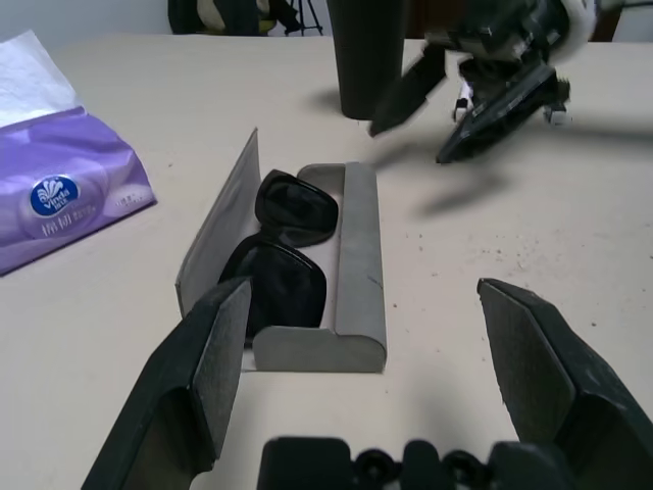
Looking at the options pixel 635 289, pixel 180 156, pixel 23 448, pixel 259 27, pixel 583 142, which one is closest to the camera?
pixel 23 448

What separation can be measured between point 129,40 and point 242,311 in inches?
41.70

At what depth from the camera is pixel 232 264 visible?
20.5 cm

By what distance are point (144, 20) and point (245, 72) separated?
125.9cm

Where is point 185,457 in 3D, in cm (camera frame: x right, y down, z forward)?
(-2.8, 4.2, 7.8)

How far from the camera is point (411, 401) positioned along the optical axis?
159 mm

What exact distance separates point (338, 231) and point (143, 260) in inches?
4.91

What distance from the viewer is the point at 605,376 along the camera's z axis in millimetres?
74

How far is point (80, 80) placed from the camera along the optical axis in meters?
0.650

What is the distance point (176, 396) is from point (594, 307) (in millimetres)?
193

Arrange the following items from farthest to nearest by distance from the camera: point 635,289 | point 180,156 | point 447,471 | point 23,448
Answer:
point 180,156 > point 635,289 > point 23,448 > point 447,471

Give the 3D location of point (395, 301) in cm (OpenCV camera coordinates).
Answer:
(3.4, 2.8, 20.3)

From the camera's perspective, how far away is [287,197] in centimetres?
24.8

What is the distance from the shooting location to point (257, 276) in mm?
201

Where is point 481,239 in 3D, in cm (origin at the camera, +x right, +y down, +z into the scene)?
(9.1, -0.4, 23.7)

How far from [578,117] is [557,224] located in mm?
182

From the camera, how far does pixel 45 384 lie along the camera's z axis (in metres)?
0.181

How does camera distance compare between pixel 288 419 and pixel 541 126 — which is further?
pixel 541 126

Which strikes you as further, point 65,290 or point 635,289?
point 65,290

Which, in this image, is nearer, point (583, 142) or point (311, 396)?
point (311, 396)

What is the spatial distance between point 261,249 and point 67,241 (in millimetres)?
150

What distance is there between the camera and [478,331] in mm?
184

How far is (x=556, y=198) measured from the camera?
0.262m
